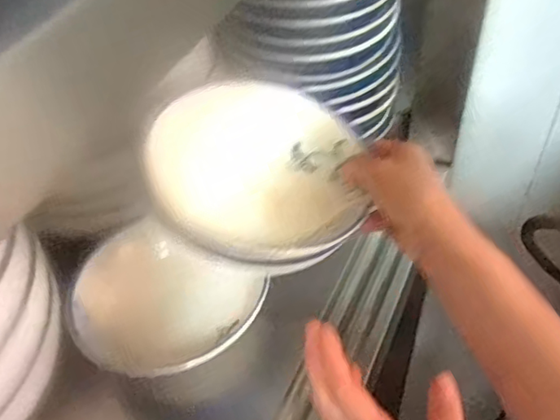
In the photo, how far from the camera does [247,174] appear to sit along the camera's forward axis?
50.3 cm

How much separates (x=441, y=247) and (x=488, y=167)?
0.427 meters

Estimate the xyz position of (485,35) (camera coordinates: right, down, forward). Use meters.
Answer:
(0.235, -0.199, 0.671)

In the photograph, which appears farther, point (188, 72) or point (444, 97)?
point (444, 97)

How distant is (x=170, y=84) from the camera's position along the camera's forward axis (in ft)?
1.765

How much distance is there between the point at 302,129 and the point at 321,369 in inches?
8.07

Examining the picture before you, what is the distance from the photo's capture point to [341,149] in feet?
1.557

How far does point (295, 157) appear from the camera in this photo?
493 millimetres

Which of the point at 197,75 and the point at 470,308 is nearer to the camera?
the point at 470,308

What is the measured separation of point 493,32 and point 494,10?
2.4 cm

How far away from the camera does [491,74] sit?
70.0 centimetres

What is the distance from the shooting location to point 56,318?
18.92 inches

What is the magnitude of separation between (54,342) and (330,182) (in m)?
0.249

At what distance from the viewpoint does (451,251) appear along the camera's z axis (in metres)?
0.387

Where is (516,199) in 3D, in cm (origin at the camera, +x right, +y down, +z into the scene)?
(31.6, -1.4, 78.4)

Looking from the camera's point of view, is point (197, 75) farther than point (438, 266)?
Yes

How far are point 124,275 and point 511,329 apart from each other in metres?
0.329

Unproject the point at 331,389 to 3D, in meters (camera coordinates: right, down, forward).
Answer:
(0.032, 0.110, 0.363)

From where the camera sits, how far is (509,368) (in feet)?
1.218

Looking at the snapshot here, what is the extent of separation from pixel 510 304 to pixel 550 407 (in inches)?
2.57

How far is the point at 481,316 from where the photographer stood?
1.246 feet

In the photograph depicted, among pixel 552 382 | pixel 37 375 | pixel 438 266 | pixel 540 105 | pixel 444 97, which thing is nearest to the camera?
pixel 552 382

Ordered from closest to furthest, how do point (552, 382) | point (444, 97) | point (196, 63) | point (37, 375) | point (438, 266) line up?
1. point (552, 382)
2. point (438, 266)
3. point (37, 375)
4. point (196, 63)
5. point (444, 97)
